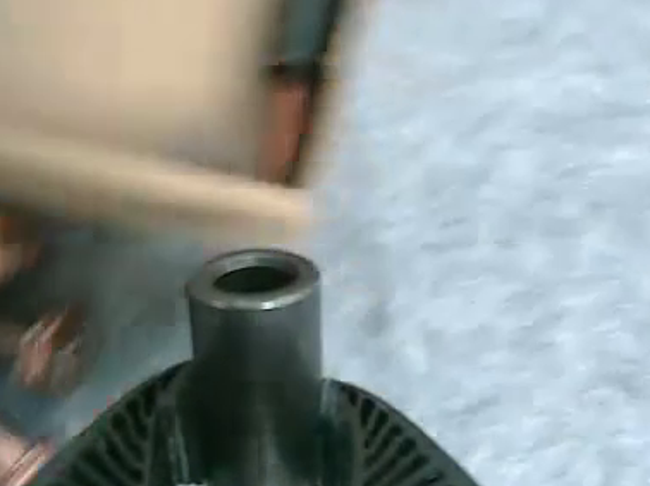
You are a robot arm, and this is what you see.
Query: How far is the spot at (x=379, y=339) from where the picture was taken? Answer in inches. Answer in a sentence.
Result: The spot at (x=379, y=339) sits about 7.0 inches away.
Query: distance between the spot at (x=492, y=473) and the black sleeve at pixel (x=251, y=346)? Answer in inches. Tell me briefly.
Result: roughly 3.5 inches
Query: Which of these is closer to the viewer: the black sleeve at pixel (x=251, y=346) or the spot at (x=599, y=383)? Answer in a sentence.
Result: The black sleeve at pixel (x=251, y=346) sits closer.
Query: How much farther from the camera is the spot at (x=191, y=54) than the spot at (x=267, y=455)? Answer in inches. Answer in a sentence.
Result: The spot at (x=191, y=54) sits 2.8 inches further back.
